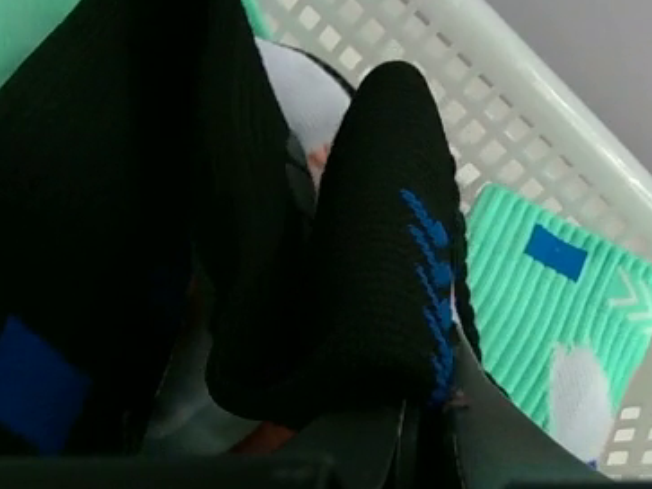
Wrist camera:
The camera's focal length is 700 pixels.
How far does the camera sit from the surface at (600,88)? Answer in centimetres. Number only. 41.5
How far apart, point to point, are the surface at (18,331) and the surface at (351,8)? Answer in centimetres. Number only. 17.9
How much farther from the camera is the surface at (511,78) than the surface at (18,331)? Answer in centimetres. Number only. 12.9
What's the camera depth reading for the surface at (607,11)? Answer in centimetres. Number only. 38.5
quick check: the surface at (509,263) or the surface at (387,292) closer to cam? surface at (387,292)
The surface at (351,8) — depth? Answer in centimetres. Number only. 25.2
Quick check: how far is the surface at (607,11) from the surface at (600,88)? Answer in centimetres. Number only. 4.9
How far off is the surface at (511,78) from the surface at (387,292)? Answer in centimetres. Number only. 16.0
